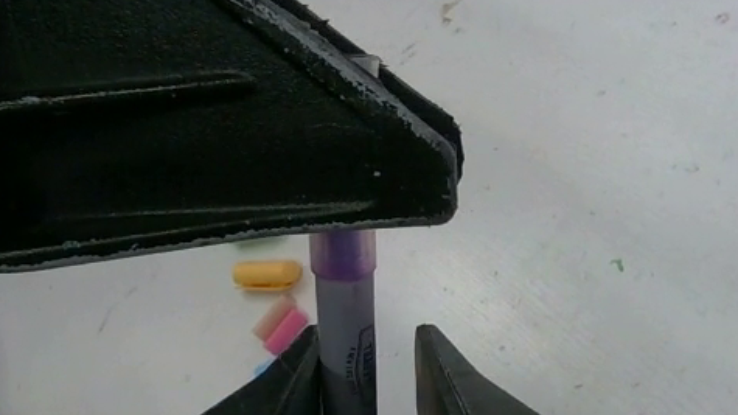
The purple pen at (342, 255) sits 4.4cm from the gripper's fingertips.
